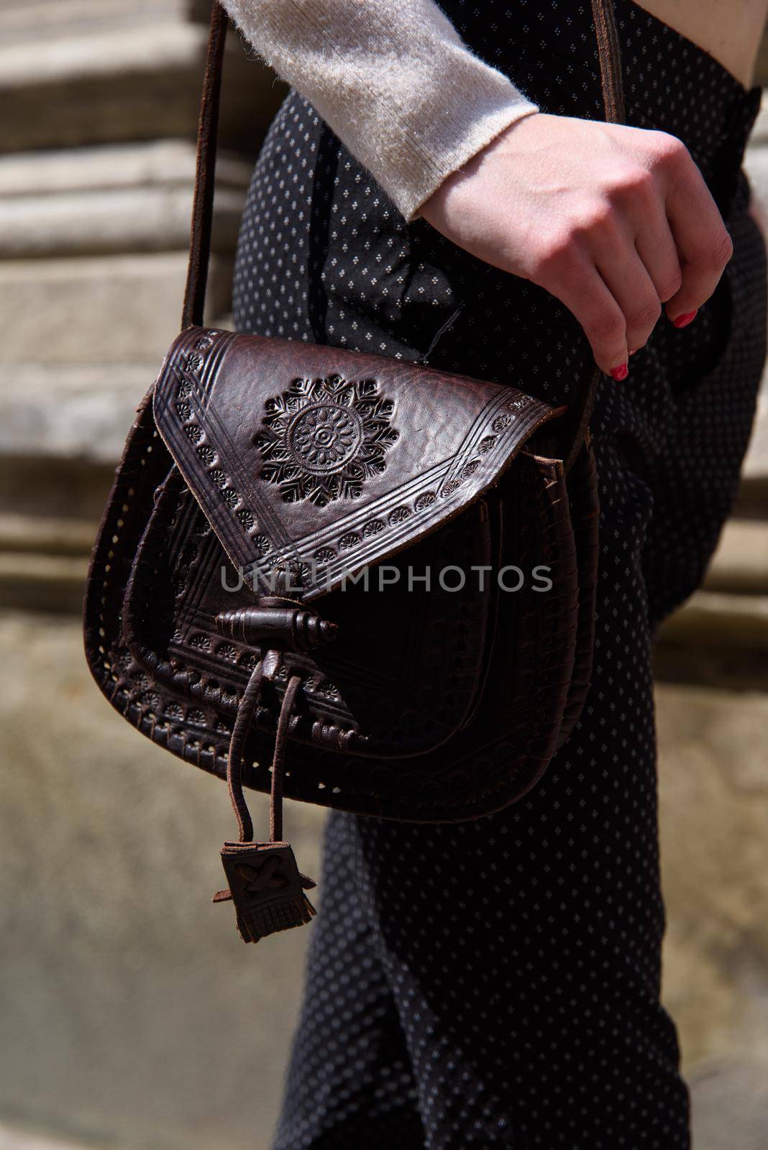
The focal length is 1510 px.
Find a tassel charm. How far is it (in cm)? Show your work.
Location: (264, 888)
Edges: (240, 843), (286, 929)
Apparent size = √((286 - 240)² + (929 - 843)²) = 98 px
Physical size ≈ 4.0 cm
Distance = focal length × physical size / apparent size = 1510 × 4.0 / 98 = 61.6 cm
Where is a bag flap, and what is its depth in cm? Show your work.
Location: (326, 452)
Edges: (161, 435), (510, 459)
Apparent size = √((510 - 161)² + (459 - 435)²) = 350 px
Physical size ≈ 14.8 cm
Distance = focal length × physical size / apparent size = 1510 × 14.8 / 350 = 63.9 cm
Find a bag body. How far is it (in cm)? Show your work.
Location: (354, 569)
Edges: (123, 459), (585, 690)
Apparent size = √((585 - 123)² + (690 - 459)²) = 517 px
Physical size ≈ 21.6 cm
Distance = focal length × physical size / apparent size = 1510 × 21.6 / 517 = 63.1 cm
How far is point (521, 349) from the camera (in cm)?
64.4
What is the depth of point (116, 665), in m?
0.701
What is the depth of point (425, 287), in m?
0.645
